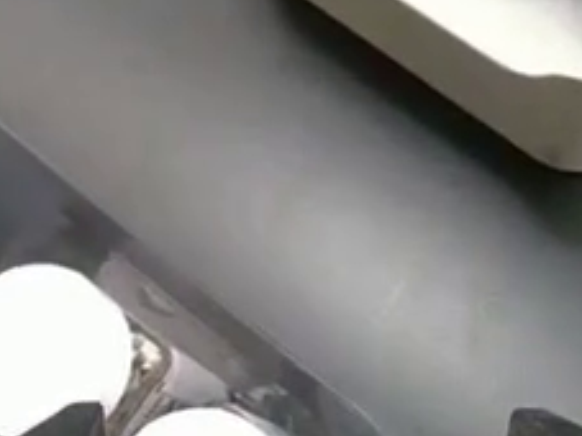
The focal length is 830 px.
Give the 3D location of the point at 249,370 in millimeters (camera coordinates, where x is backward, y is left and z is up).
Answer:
(-302, 16, -57)

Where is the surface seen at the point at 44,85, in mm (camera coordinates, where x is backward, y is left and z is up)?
(-361, 108, 57)

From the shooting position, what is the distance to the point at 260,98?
1.118 ft

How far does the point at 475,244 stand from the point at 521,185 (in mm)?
28

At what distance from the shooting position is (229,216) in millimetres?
325

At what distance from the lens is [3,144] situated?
0.902ft

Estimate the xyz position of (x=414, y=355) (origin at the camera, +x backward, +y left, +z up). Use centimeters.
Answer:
(-29.5, -4.3, -4.9)

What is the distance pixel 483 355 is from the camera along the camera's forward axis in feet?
0.953

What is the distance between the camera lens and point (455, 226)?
1.012 ft

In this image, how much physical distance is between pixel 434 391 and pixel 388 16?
131 mm

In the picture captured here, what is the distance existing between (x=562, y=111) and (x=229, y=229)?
129mm

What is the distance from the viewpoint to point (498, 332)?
11.52 inches

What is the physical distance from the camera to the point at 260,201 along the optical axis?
1.067 feet

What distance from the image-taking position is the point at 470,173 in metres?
0.315

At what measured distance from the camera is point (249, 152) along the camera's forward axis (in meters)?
0.333
